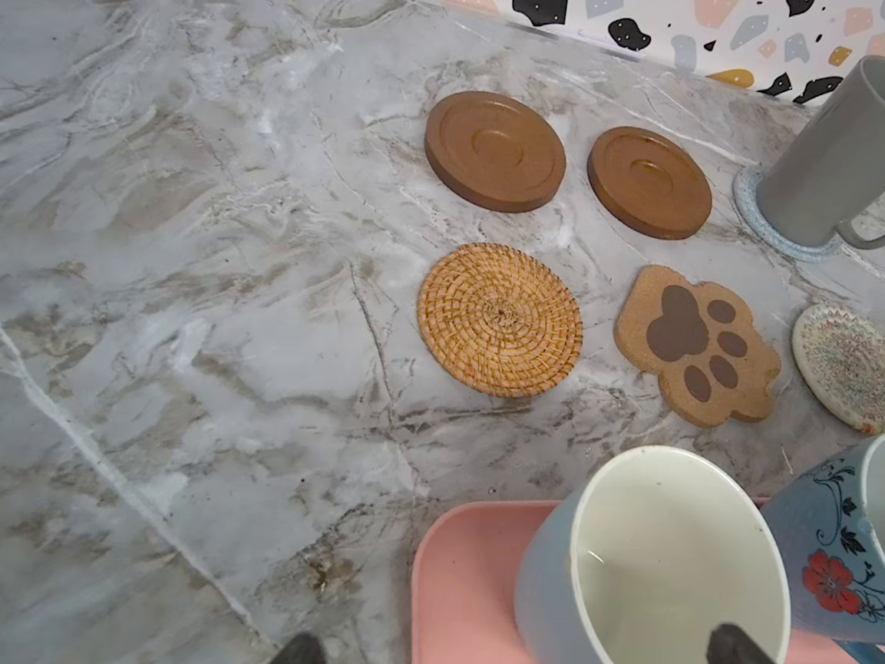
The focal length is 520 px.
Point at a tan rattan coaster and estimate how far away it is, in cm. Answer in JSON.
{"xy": [500, 319], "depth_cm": 32.2}
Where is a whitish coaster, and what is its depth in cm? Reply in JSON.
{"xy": [850, 366], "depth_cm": 39.4}
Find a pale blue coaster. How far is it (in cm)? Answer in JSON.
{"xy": [755, 214], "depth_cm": 44.9}
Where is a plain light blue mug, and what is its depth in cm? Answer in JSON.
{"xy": [544, 602], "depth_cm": 18.5}
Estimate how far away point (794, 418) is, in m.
0.363
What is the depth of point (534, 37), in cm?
48.7
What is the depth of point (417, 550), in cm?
23.8
